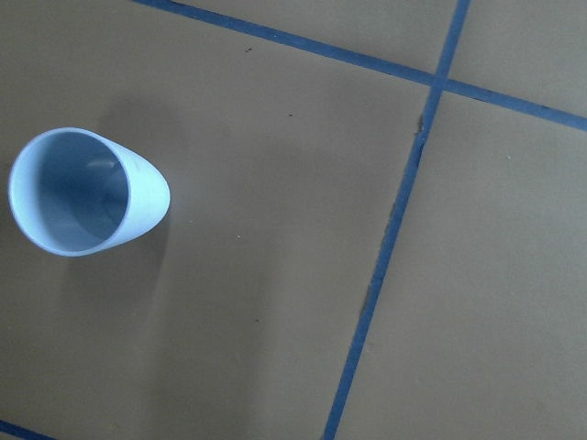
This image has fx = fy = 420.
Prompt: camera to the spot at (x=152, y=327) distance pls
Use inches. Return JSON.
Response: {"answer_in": 14.5}

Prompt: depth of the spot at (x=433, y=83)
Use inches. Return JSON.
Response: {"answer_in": 13.7}

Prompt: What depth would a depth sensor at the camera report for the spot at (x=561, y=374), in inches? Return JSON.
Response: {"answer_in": 13.8}

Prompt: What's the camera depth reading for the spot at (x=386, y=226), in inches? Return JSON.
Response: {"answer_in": 14.0}

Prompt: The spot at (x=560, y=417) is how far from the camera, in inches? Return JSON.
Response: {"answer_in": 13.8}

